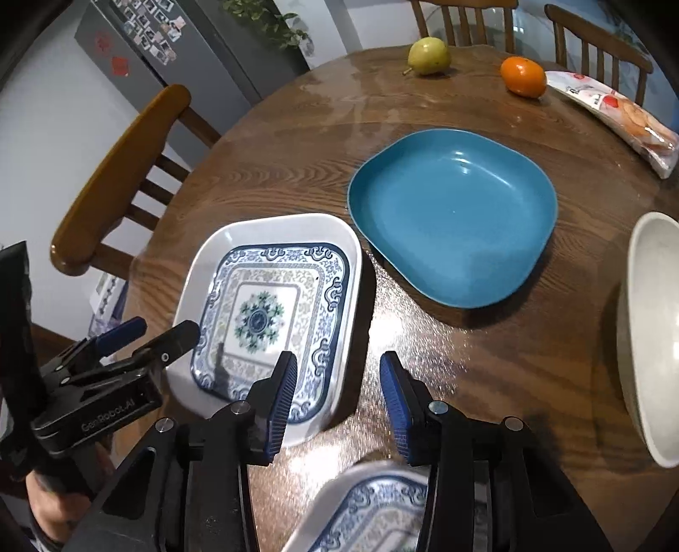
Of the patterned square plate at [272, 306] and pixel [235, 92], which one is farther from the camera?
Pixel [235, 92].
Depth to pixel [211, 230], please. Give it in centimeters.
24.9 cm.
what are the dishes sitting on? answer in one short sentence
they're on a shiny brown wooden table.
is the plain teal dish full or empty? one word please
empty
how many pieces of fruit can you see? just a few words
two pieces
